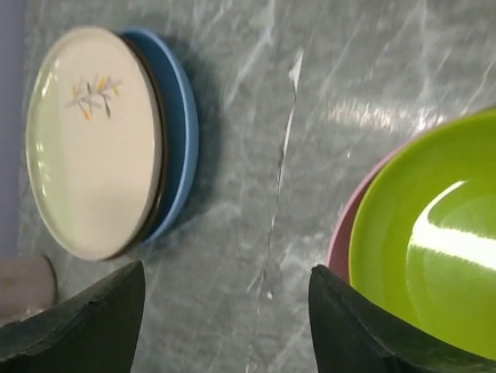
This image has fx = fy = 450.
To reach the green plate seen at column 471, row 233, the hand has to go right.
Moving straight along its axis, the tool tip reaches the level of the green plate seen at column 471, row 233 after 4.9 cm.
